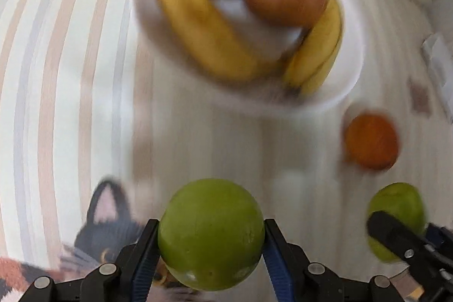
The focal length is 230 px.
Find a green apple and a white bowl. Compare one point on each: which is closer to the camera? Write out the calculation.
Green apple: at (211, 234), depth ≈ 9.2 cm
White bowl: at (266, 97), depth ≈ 15.8 cm
Compare the depths: 9.2 < 15.8
Closer to the camera: green apple
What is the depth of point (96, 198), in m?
0.17
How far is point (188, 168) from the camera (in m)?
0.18
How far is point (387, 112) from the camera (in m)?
0.22
